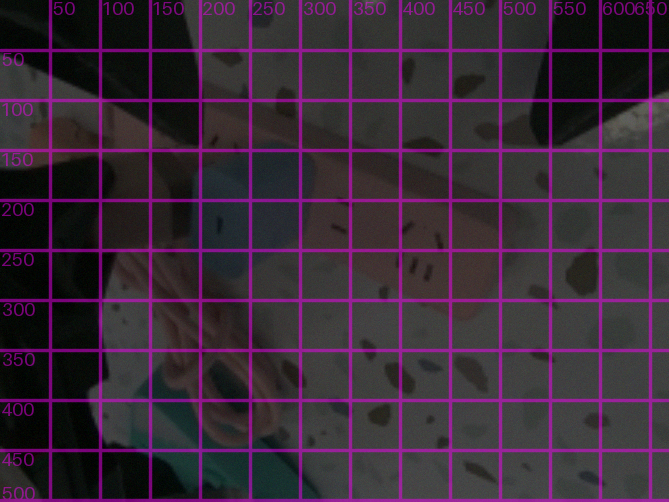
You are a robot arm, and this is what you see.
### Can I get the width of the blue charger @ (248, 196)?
About 1.9 inches.

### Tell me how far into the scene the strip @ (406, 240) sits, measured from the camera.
About 8.8 inches.

